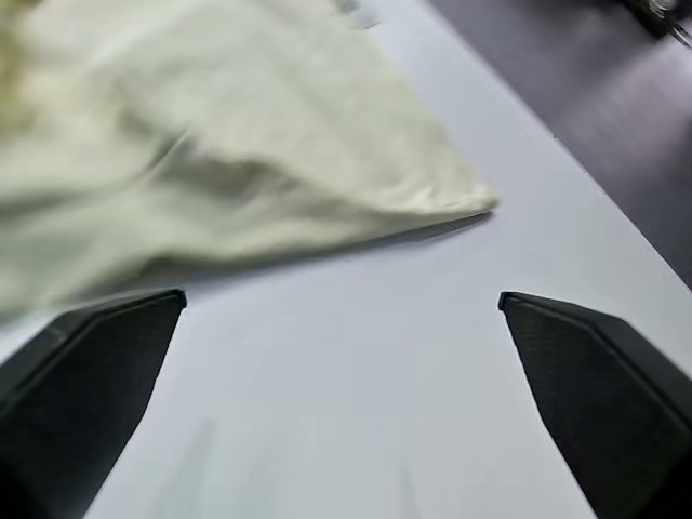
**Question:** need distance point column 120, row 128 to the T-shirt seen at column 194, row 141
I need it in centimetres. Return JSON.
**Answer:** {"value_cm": 3.6}

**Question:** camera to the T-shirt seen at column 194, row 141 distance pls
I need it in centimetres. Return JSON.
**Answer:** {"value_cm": 17.1}

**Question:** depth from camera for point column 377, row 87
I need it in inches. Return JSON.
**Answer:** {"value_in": 10.9}

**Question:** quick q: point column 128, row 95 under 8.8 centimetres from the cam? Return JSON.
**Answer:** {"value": false}

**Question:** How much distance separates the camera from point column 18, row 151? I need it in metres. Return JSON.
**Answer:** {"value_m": 0.141}

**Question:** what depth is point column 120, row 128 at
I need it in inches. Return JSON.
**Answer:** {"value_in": 6.6}

